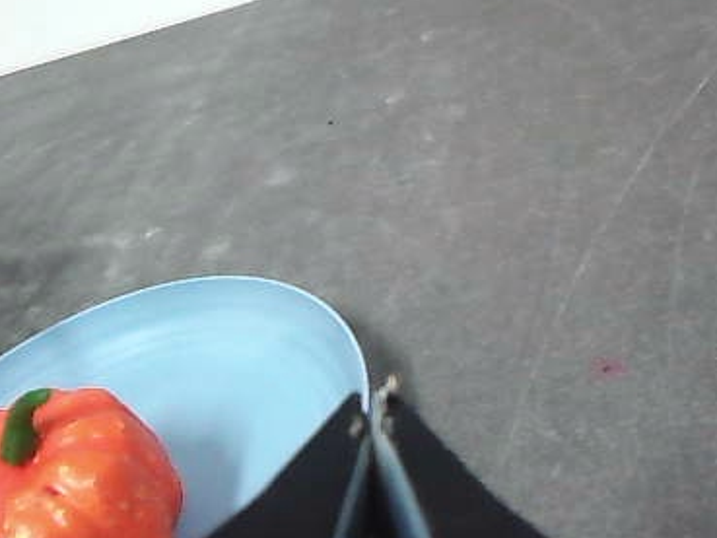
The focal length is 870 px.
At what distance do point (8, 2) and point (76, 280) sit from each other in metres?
0.46

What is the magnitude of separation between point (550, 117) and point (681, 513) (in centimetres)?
24.1

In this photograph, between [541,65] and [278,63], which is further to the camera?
[278,63]

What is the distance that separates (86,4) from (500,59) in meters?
0.46

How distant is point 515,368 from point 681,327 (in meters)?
0.06

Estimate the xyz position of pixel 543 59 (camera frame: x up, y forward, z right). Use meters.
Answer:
(0.119, 0.490, 0.104)

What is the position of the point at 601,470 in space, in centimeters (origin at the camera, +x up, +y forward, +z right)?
(-6.0, 25.9, 7.2)

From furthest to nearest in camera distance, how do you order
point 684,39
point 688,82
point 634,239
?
1. point 684,39
2. point 688,82
3. point 634,239

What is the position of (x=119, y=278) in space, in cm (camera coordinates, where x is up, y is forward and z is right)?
(-0.5, 45.1, -12.2)

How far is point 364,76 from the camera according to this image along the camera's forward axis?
1.817ft

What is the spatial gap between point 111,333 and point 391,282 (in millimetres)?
122

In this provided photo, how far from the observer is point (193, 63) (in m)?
0.69

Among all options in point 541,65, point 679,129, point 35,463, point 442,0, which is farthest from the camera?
point 442,0

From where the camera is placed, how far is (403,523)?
0.10 m

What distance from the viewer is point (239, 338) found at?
36.0cm

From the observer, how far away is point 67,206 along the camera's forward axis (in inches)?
21.53

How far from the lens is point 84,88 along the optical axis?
0.73 metres

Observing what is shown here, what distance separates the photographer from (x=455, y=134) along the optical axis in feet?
1.49

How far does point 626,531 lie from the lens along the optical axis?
0.24 m

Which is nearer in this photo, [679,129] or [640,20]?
[679,129]

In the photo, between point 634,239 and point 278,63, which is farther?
point 278,63

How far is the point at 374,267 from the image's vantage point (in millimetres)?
383

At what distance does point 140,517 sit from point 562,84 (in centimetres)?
31.3
